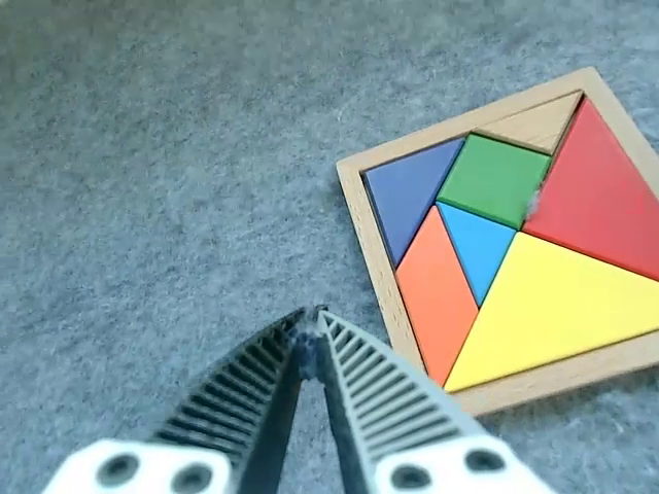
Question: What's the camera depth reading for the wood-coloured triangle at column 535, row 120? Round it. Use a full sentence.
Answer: The wood-coloured triangle at column 535, row 120 is at a depth of 8 inches.

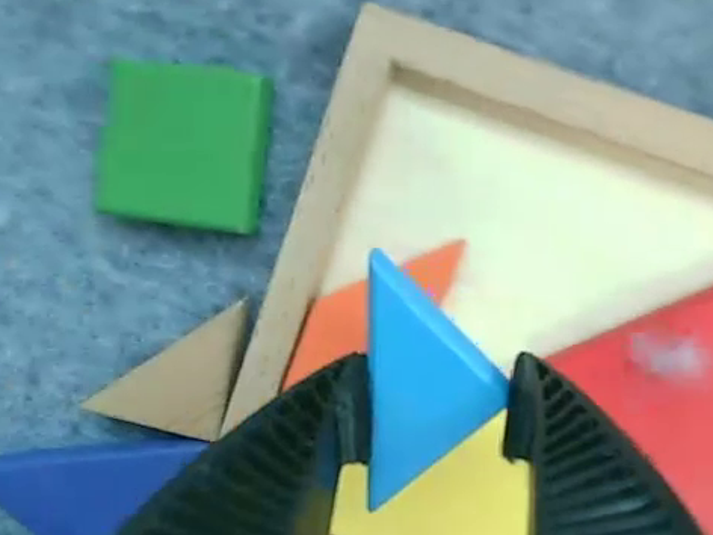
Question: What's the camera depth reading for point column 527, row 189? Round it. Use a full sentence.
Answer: Point column 527, row 189 is at a depth of 6 inches.

